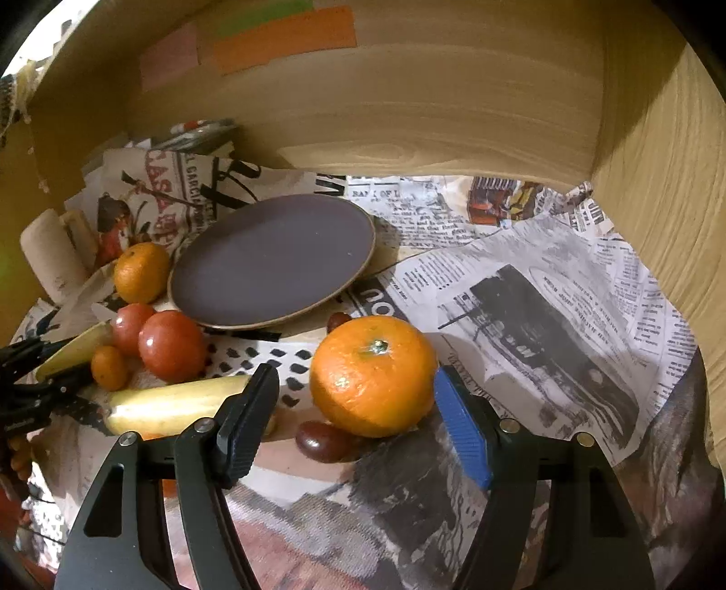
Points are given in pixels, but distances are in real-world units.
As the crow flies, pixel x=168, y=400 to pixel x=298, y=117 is 0.359m.
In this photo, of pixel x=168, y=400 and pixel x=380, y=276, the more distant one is pixel x=380, y=276.
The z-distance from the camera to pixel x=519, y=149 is 0.271m.
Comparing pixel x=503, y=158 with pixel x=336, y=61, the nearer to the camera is pixel x=336, y=61.
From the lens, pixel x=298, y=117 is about 0.314m away.
